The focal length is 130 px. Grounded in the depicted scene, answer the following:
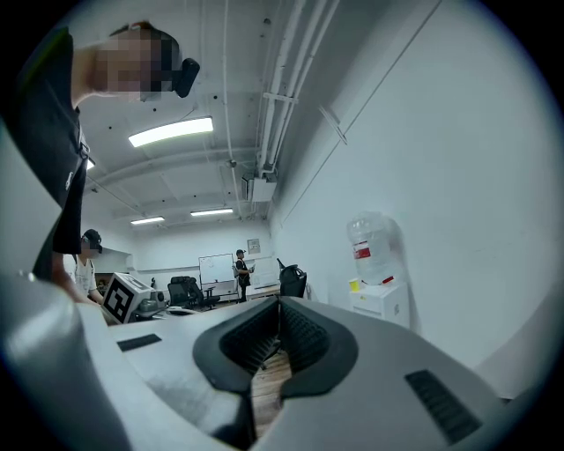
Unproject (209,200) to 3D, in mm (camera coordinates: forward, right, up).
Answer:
(3741, -2242, 931)

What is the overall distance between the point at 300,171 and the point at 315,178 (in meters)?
0.473

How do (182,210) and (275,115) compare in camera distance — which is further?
(182,210)

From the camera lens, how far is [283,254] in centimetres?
362.6

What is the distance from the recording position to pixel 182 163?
2.230m

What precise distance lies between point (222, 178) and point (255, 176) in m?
1.073

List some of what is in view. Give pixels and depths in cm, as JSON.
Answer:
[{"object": "dispenser", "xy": [381, 303], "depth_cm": 57.2}]

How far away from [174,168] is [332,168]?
9.858ft

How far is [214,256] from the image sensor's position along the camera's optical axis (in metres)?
4.165

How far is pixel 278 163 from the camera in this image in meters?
2.746

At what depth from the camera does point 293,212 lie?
8.586 ft

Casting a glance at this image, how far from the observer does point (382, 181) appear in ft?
2.541

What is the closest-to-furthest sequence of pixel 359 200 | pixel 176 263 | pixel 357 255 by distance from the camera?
pixel 357 255
pixel 359 200
pixel 176 263

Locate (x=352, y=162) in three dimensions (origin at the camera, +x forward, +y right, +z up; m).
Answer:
(1.021, 0.621, 0.604)

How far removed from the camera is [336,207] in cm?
134.1

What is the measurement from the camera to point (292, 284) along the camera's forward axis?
1.228 metres

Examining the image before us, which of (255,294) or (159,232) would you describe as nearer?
(255,294)

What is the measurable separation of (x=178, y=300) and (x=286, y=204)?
11.204 feet
